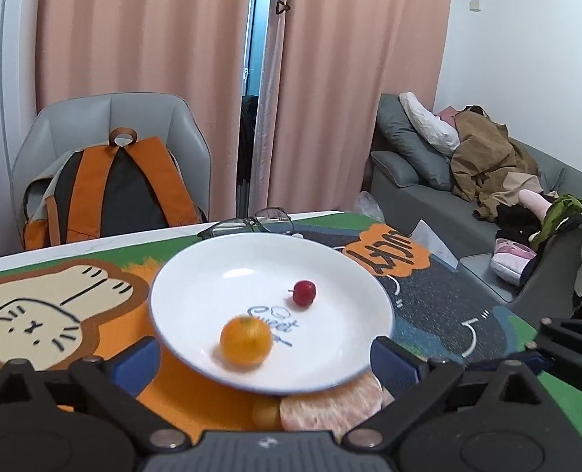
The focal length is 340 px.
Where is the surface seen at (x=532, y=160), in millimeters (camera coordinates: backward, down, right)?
(-1731, -517, 1564)

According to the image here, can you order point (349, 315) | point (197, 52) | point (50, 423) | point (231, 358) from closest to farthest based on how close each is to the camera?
point (50, 423) < point (231, 358) < point (349, 315) < point (197, 52)

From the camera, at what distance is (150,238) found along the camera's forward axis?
0.404 meters

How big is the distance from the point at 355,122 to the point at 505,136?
1.024 meters

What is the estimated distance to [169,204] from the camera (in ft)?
2.049

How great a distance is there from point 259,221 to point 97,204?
333 millimetres

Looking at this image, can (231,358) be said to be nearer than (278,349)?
Yes

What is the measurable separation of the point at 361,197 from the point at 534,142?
1.330 metres

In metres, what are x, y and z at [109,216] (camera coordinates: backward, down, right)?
(-0.560, -0.040, -0.334)

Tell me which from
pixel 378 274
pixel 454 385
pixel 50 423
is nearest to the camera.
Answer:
pixel 50 423

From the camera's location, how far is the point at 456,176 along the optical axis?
186.8cm

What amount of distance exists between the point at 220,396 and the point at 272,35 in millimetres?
1558

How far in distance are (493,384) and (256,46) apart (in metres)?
1.659

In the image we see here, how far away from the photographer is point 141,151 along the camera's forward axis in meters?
0.644

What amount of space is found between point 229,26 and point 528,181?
176.9 cm

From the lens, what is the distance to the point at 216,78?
1.363 meters

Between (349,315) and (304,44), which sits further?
(304,44)

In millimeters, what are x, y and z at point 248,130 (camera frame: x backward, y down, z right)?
(-1658, -542, -208)

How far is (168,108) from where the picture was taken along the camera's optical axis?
71.9 cm

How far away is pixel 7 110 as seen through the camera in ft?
2.042

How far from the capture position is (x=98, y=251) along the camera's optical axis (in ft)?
1.192

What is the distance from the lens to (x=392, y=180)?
1.970 meters

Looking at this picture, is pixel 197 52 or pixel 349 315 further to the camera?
pixel 197 52
